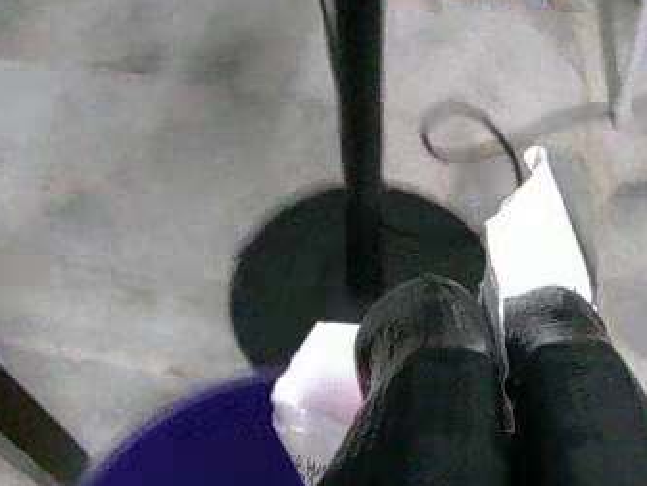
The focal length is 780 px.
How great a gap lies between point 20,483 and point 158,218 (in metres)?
0.312

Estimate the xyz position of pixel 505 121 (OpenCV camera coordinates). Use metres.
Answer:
(0.228, -0.151, 0.950)

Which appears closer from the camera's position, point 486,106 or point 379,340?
point 379,340

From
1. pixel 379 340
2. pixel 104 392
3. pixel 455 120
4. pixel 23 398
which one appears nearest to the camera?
pixel 379 340

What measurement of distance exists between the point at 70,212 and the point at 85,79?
194 millimetres

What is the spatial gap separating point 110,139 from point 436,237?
0.411 m

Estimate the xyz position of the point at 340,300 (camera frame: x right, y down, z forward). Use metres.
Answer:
(0.020, 0.062, 0.824)

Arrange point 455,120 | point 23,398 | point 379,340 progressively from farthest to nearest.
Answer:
1. point 455,120
2. point 23,398
3. point 379,340

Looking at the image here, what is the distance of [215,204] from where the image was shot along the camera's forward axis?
911mm

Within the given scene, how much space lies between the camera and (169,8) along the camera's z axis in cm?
106.6

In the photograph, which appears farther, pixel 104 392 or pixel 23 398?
pixel 104 392

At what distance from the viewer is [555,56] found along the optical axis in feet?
3.281

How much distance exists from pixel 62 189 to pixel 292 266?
29.0 cm

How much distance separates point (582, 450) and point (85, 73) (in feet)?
3.380

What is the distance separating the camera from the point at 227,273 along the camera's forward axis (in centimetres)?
86.5

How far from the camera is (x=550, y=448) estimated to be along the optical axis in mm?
61

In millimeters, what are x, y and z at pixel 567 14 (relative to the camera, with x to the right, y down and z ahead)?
(335, -314, 1038)

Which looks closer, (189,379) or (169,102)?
(189,379)

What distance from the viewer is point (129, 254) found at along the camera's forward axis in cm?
88.3

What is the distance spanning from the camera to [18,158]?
954 millimetres

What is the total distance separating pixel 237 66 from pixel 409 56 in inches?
8.77

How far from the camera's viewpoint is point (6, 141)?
96.7 cm

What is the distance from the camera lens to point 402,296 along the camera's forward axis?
0.293 feet
